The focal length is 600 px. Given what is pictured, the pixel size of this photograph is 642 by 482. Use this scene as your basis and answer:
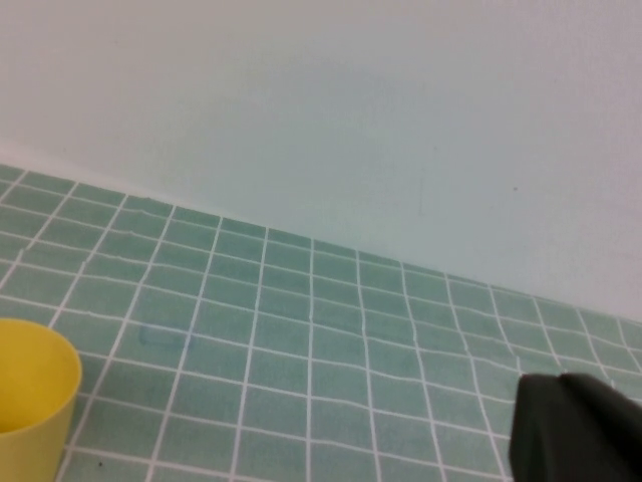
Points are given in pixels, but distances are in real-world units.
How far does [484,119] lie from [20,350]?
0.434 metres

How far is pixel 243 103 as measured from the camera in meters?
0.570

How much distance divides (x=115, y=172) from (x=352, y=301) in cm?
27.1

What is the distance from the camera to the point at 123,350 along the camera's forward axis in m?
0.439

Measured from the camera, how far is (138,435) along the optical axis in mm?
385

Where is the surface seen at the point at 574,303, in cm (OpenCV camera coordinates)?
(28.7, 6.0, 67.3)

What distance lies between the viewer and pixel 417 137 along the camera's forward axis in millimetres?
580

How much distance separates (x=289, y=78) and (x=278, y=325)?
8.89 inches

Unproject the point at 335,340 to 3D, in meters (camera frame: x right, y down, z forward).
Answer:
(0.018, 0.078, 0.513)

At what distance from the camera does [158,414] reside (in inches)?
15.83

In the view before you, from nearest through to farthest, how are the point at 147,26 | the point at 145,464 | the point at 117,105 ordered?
the point at 145,464 → the point at 147,26 → the point at 117,105

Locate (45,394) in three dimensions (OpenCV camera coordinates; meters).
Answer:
(-0.149, 0.081, 0.340)

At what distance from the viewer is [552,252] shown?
2.101ft

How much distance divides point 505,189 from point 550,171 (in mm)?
44

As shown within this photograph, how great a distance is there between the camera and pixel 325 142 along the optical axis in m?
0.586

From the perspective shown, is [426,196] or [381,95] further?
[426,196]

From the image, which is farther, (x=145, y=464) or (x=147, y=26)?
(x=147, y=26)

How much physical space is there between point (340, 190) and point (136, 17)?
0.244 metres

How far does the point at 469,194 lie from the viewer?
23.98 inches

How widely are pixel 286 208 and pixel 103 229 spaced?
0.587 ft

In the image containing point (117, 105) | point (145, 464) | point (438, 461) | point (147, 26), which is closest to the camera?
point (145, 464)

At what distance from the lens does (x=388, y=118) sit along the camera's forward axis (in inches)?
22.51

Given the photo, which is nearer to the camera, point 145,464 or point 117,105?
point 145,464
